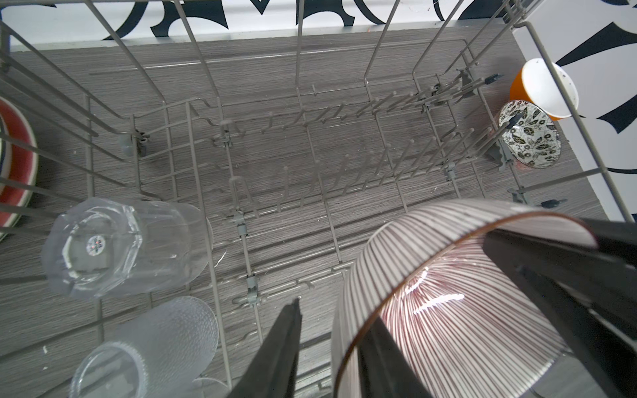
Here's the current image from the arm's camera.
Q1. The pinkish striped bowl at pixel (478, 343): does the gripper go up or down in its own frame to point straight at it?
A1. down

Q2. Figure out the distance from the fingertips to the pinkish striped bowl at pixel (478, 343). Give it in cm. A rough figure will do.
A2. 10 centimeters

